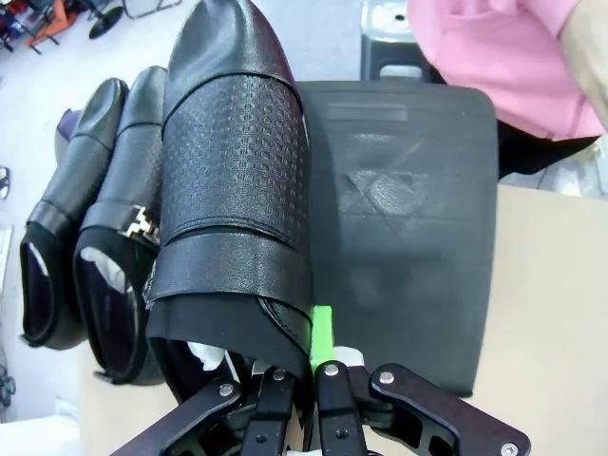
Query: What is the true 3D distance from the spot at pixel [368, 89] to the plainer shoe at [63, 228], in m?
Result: My estimate is 0.283m.
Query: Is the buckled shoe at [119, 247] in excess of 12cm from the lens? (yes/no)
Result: yes
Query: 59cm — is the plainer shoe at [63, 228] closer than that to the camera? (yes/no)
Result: yes
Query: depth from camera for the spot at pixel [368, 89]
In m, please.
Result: I'd say 0.262m.
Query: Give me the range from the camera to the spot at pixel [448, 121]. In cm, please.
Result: Estimated at 24.7cm.
